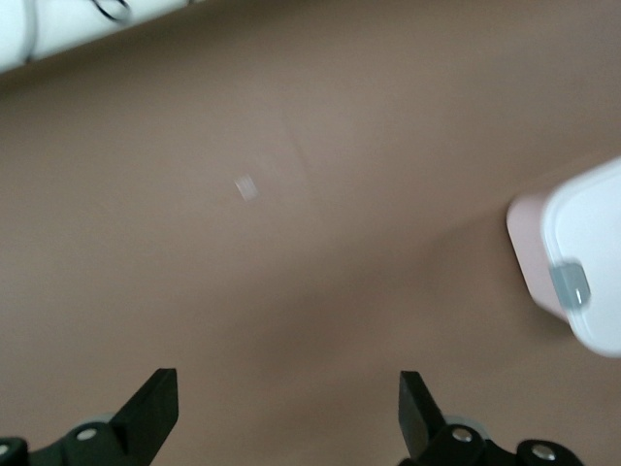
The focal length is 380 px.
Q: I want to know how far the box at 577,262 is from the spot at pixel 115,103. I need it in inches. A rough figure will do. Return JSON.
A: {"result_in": 26}
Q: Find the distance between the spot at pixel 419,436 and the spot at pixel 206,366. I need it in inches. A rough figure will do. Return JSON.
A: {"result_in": 21}
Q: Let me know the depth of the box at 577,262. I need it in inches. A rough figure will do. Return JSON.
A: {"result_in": 18}
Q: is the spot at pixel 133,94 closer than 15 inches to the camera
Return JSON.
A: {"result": false}
